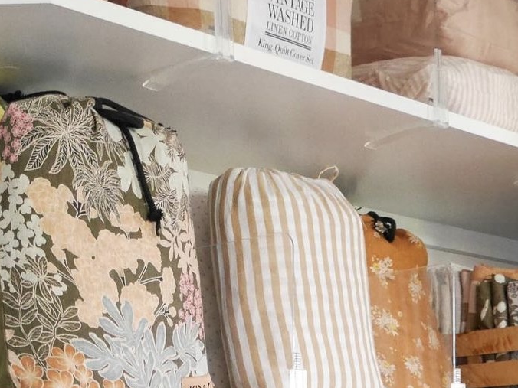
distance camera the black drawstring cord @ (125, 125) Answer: 1.97 m.
